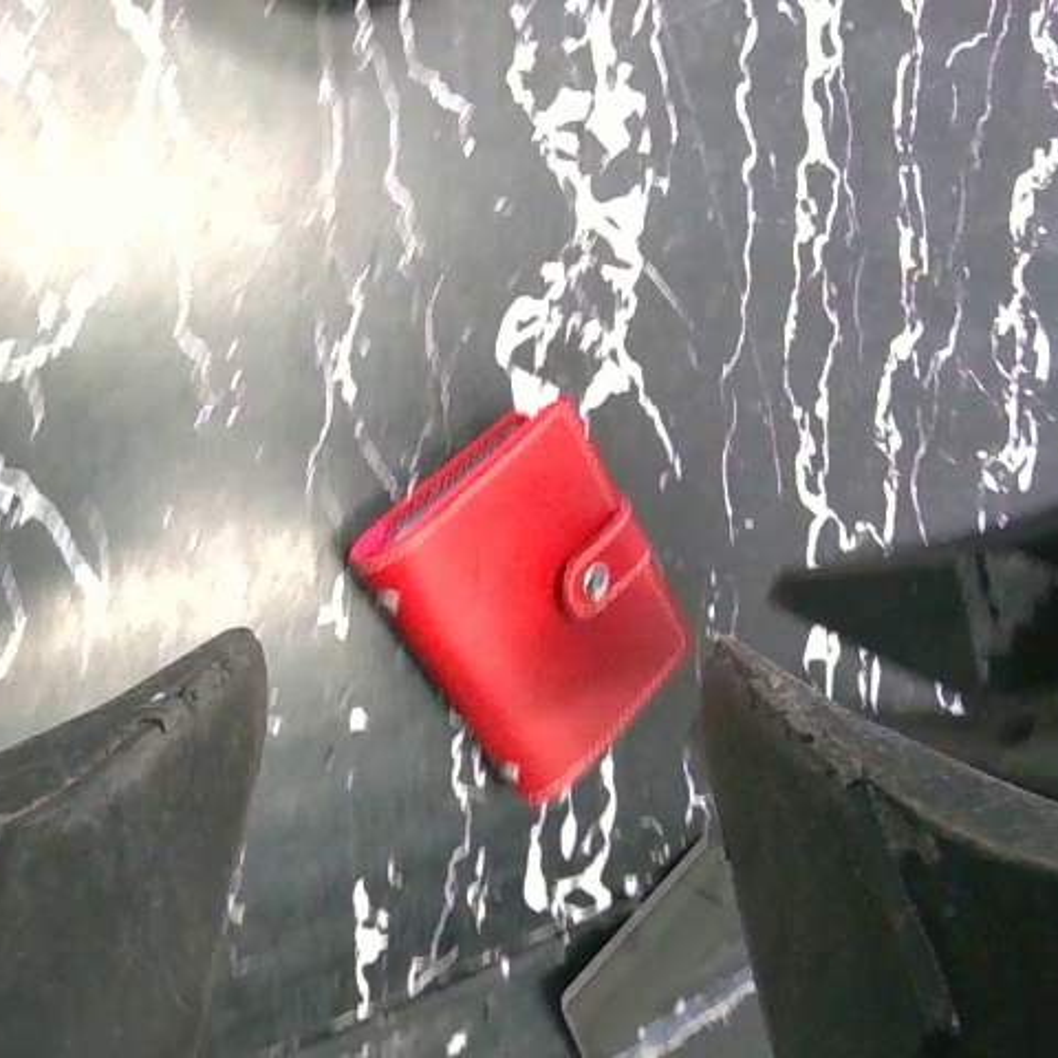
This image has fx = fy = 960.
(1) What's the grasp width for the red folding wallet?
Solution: Probably around 8.1 cm.
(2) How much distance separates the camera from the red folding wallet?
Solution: The depth is 27.4 cm.
